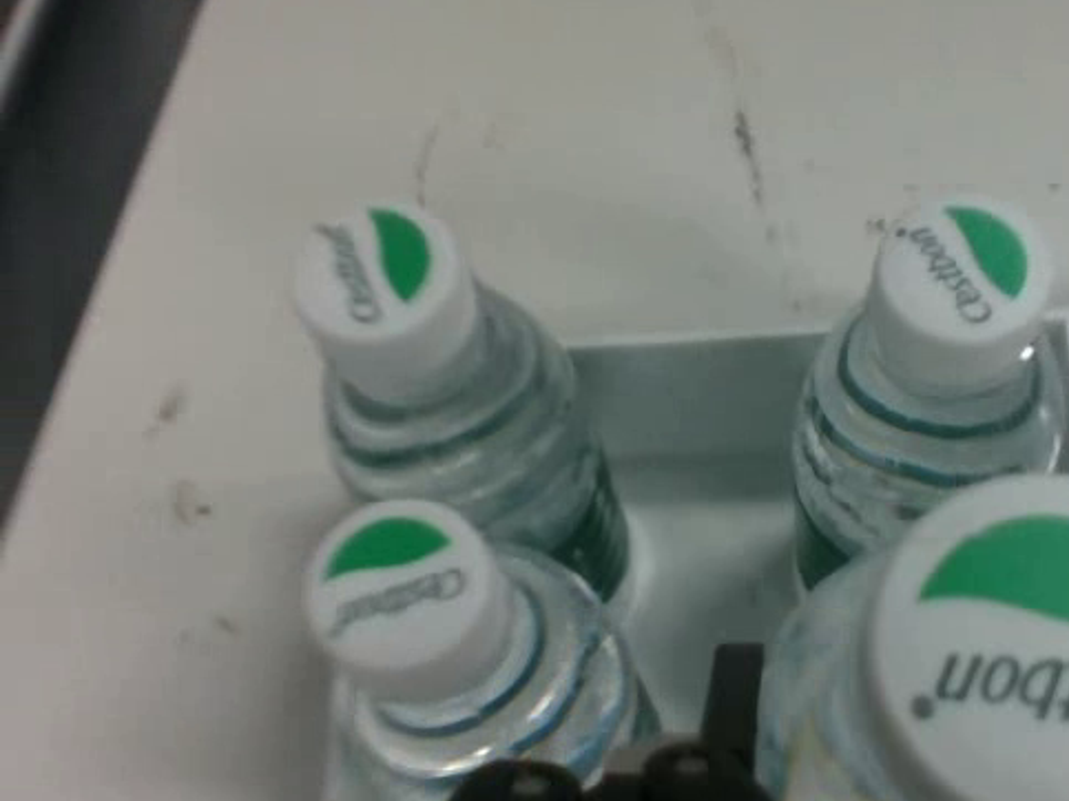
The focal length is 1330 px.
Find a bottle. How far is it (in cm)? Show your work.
Position in the image: (932, 394)
Edge pixels: (801, 396), (1062, 384)
Size in the image = sqrt((1062 - 801)**2 + (396 - 384)**2) = 261 px
Actual size ~ 5.6 cm
Depth = focal length * actual size / size in the image = 1330 * 5.6 / 261 = 28.5 cm
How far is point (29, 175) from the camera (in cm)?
52.8
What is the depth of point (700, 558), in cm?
42.8
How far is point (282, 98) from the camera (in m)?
0.519
